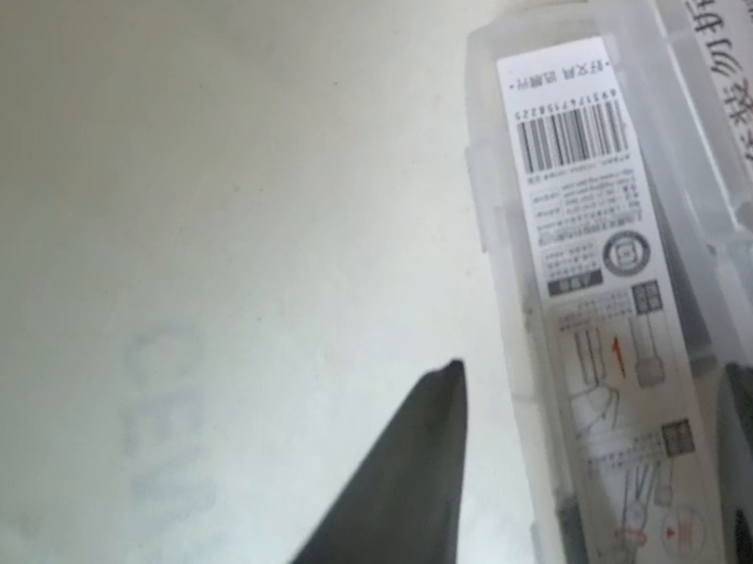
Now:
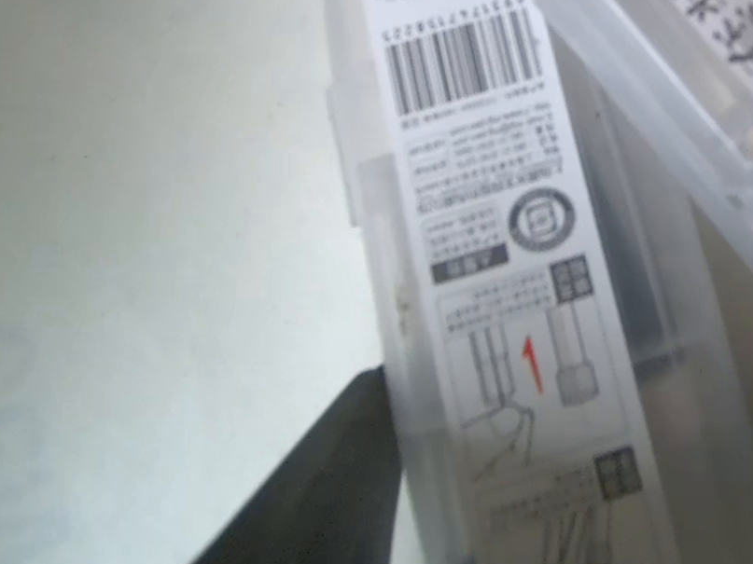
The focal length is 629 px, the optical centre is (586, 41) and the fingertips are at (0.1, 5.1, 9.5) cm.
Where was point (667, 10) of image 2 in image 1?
[719, 111]
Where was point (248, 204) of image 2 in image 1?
[379, 240]
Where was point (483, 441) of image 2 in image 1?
[583, 410]
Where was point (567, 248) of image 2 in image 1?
[644, 275]
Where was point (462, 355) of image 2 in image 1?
[569, 348]
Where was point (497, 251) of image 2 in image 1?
[595, 274]
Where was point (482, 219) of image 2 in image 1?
[584, 251]
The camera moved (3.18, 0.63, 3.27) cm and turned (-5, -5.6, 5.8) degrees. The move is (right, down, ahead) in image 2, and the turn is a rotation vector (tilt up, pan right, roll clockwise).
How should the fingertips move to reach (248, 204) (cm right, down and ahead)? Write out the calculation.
In image 1: (379, 240)
Lens distortion: small
With the camera's turn undone = (379, 240) rotated by (5, 5.6, -5.8) degrees = (466, 193)
Parallax in x = 466 − 248 = 218 px
Pixels from centre = 466 − 586 = -120 px
Depth = (focal length × move right − pixels from centre × move ahead) / parallax = (629 × 3.18 − (-120) × 3.27) / 218 = (2000.22 − (-392.4)) / 218 = 2392.62 / 218 = 11.0 cm
Right of the camera ≈ -5.9 cm
Down from the camera ≈ 2.7 cm
From the fingertips = (right, down, depth) − fingertips = (-5.9, 2.7, 11.0) − (0.1, 5.1, 9.5) = (-6.0, -2.4, 1.5) cm
If I closed now, would that point be between the fingertips? no
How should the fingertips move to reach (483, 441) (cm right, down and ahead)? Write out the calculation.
In image 1: (583, 410)
Lens distortion: small
With the camera's turn undone = (583, 410) rotated by (5, 5.6, -5.8) degrees = (677, 337)
Parallax in x = 677 − 483 = 194 px
Pixels from centre = 677 − 586 = 91 px
Depth = (focal length × move right − pixels from centre × move ahead) / parallax = (629 × 3.18 − 91 × 3.27) / 194 = (2000.22 − 297.57) / 194 = 1702.65 / 194 = 8.8 cm
Right of the camera ≈ -1.4 cm
Down from the camera ≈ 5.2 cm
From the fingertips = (right, down, depth) − fingertips = (-1.4, 5.2, 8.8) − (0.1, 5.1, 9.5) = (-1.5, 0.1, -0.7) cm
If I closed now, would that point be between the fingertips? yes
